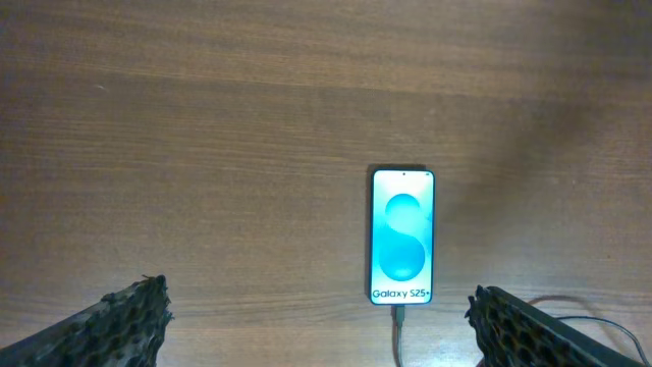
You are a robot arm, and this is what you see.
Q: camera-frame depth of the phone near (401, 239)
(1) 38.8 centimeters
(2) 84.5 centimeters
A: 1
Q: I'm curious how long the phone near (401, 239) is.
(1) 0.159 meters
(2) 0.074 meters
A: 1
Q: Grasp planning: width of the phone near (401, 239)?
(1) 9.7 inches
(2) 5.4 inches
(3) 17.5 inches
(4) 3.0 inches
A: 4
